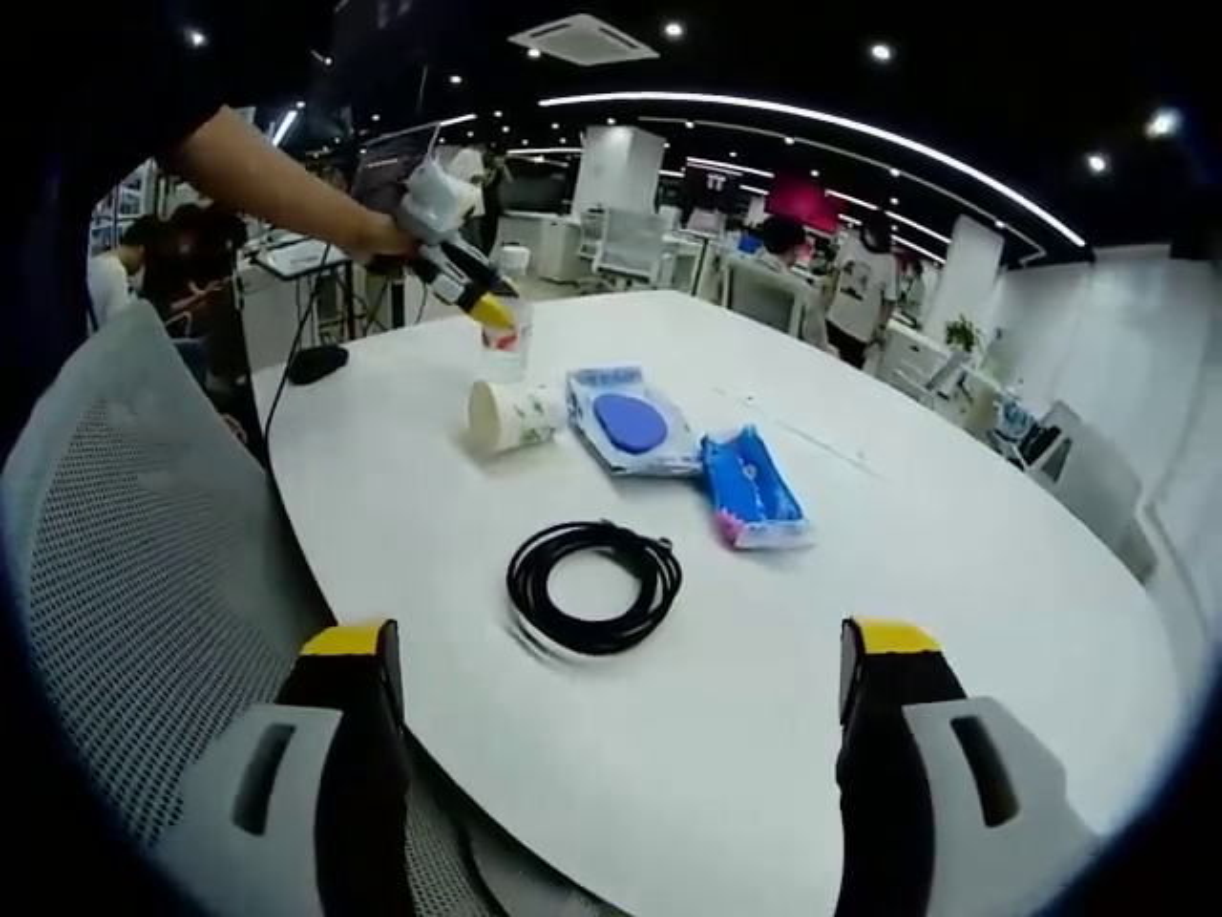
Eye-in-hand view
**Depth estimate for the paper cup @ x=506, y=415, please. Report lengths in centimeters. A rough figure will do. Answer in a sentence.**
In camera coordinates, the paper cup @ x=506, y=415 has a depth of 35 cm.

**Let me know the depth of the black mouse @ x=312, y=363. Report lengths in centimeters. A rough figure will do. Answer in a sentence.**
The estimated depth of the black mouse @ x=312, y=363 from the camera is 43 cm.

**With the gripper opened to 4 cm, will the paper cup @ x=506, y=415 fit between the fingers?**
no

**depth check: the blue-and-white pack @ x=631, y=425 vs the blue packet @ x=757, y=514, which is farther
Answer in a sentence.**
Of the blue-and-white pack @ x=631, y=425 and the blue packet @ x=757, y=514, the one sitting further away is the blue-and-white pack.

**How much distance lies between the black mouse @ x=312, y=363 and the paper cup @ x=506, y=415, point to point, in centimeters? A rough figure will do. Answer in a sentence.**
As the crow flies, the black mouse @ x=312, y=363 to the paper cup @ x=506, y=415 is 34 cm.

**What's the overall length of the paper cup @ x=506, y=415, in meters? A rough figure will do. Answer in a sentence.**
The longest measurement of the paper cup @ x=506, y=415 is around 0.09 m.

